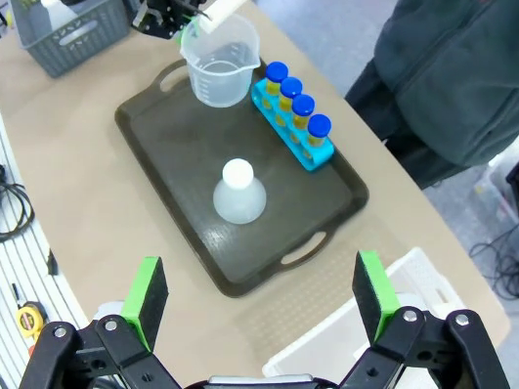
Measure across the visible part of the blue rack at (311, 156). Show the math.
Real span ≈ 17.3 cm
Edges: (258, 82), (324, 162)
Span in pixels = √((324 - 258)² + (162 - 82)²) = 104 px
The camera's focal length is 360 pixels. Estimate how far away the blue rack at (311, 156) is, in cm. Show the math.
Depth = focal length × real span / span in pixels = 360 × 17.3 / 104 = 59.9 cm
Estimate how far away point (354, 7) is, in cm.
192.2
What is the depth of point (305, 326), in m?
0.509
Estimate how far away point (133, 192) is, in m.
0.578
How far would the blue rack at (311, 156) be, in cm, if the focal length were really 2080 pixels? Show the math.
Depth = focal length × real span / span in pixels = 2080 × 17.3 / 104 = 346.0 cm
